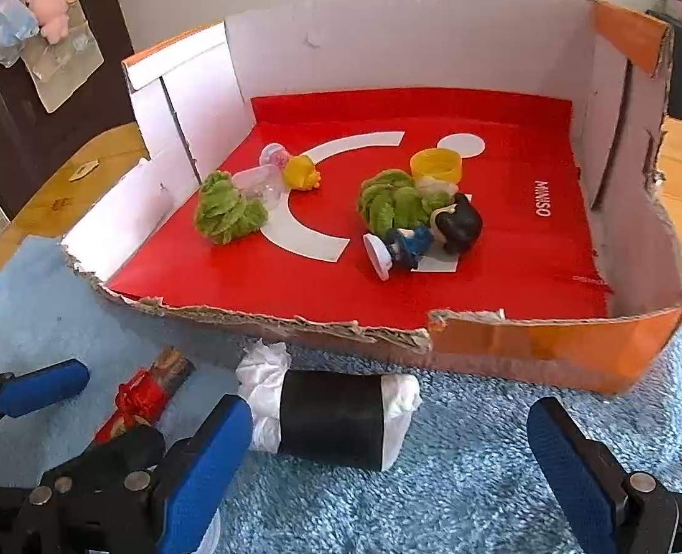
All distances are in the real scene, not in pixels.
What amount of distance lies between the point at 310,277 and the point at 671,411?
0.539 feet

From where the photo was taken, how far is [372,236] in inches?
6.18

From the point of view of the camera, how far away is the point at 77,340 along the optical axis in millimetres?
192

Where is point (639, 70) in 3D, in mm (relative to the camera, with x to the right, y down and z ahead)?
(121, -91, 108)

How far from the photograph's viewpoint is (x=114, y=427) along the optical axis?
0.130 meters

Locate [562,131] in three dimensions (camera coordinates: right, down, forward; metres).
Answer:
(0.153, -0.106, 0.226)

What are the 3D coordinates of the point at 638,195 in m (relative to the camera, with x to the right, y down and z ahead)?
(0.119, -0.035, 0.119)

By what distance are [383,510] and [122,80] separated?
5.556 ft

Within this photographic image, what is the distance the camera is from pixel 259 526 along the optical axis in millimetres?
110

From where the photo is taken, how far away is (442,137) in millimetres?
249

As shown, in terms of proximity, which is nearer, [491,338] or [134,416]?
[491,338]

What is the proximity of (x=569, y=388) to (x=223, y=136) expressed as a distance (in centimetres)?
29.3

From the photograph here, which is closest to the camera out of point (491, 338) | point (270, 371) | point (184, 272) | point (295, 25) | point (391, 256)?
point (491, 338)

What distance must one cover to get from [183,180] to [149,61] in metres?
0.094

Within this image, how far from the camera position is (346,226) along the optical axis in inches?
7.86

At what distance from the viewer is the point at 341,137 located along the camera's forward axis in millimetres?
275

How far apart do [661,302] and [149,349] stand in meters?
0.217

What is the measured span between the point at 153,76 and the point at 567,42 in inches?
10.60

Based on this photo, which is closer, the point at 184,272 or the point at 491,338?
the point at 491,338

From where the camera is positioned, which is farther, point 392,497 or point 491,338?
point 392,497

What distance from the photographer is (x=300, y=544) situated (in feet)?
0.342

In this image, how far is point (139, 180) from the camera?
0.732 feet

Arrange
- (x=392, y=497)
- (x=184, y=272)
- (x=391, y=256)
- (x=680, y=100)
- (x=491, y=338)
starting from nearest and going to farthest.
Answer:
(x=491, y=338)
(x=392, y=497)
(x=391, y=256)
(x=184, y=272)
(x=680, y=100)
